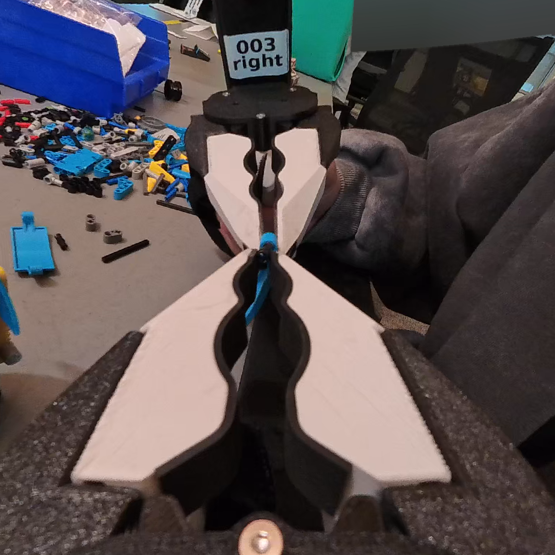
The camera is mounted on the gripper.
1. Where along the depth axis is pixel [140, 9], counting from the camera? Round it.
1.31 metres
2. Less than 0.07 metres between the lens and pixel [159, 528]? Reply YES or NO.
YES
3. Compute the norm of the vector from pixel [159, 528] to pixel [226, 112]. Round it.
0.23 metres
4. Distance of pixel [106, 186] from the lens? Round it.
0.39 metres
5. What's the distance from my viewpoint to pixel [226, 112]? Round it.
0.24 metres
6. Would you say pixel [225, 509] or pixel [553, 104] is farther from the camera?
Pixel [553, 104]
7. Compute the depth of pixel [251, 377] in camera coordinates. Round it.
0.24 metres
